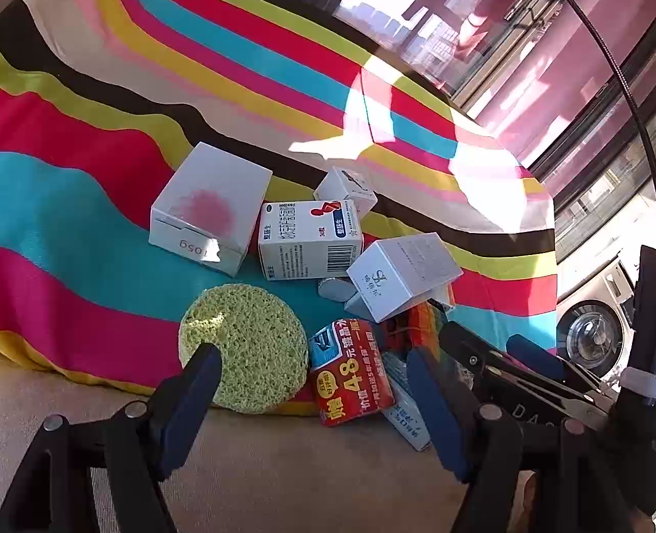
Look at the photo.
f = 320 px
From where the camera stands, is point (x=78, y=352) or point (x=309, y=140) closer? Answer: Point (x=78, y=352)
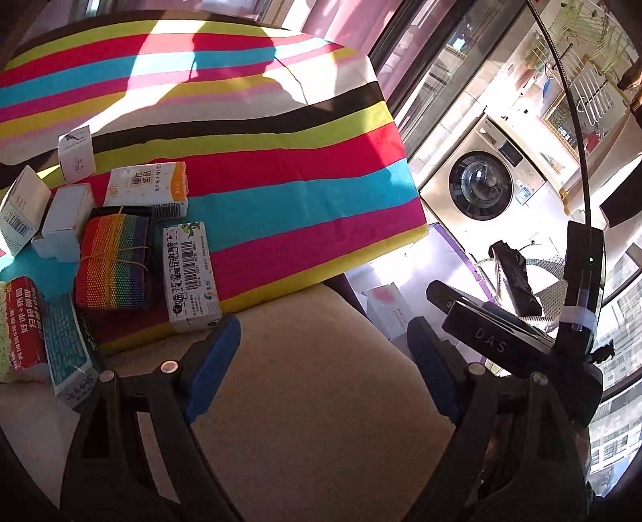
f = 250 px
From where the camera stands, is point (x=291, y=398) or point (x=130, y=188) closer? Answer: Point (x=291, y=398)
